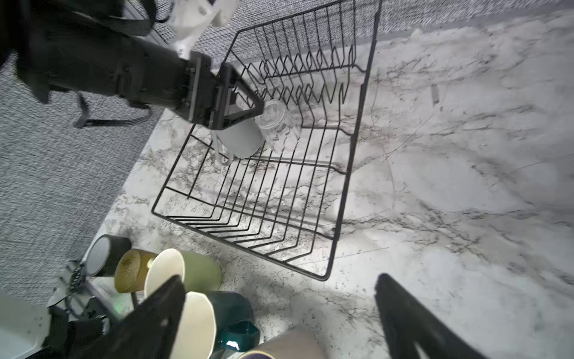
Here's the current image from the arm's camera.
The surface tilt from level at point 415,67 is 0 deg.
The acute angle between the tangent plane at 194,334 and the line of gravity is 64 deg.
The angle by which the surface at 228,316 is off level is 86 deg.
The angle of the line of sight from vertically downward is 34 deg.
